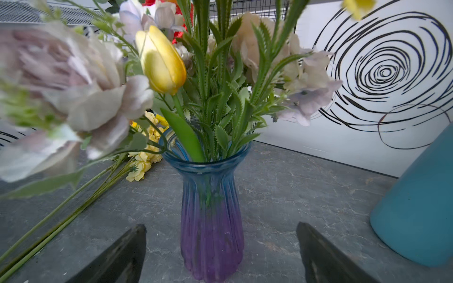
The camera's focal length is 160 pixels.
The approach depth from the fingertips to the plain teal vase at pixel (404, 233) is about 10.7cm.
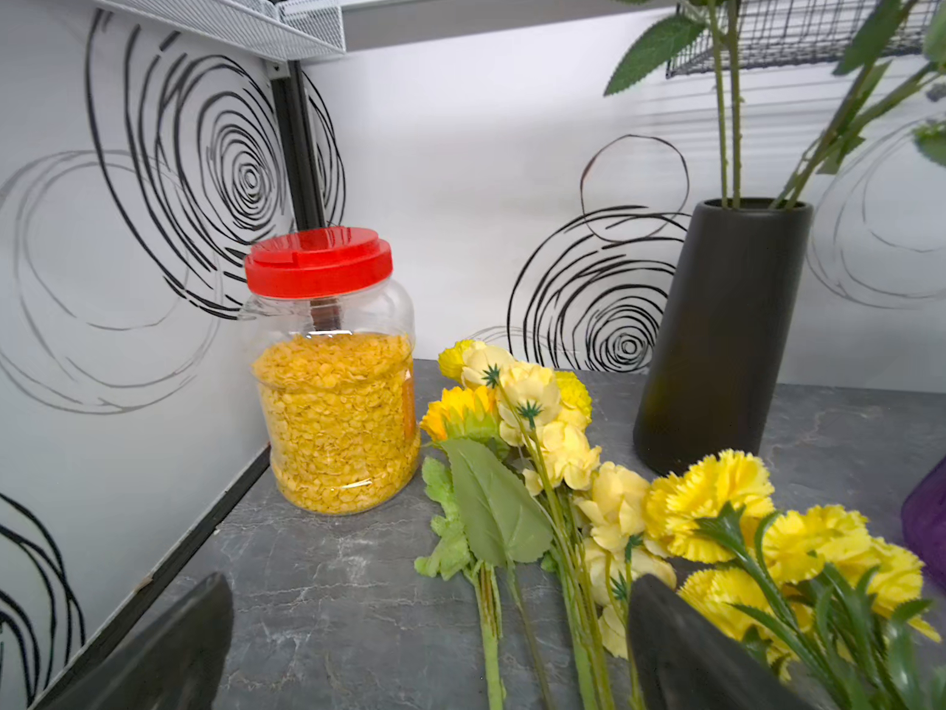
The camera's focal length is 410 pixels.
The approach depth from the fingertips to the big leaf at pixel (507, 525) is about 13.4cm.
